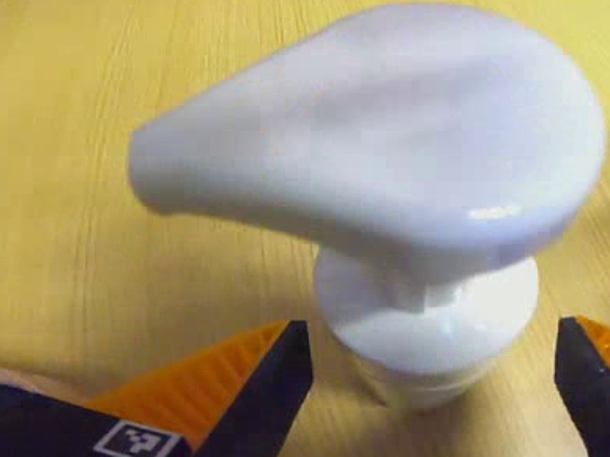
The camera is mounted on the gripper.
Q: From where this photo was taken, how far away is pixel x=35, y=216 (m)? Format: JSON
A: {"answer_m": 0.284}
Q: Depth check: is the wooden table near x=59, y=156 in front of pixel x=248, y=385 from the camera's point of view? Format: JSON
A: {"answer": false}
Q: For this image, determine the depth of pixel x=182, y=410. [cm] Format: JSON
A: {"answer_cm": 10.8}
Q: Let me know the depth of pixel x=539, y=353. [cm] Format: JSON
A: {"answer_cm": 20.5}
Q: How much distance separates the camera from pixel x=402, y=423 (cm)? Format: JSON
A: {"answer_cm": 20.5}
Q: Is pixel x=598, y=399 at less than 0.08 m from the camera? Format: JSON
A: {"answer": false}
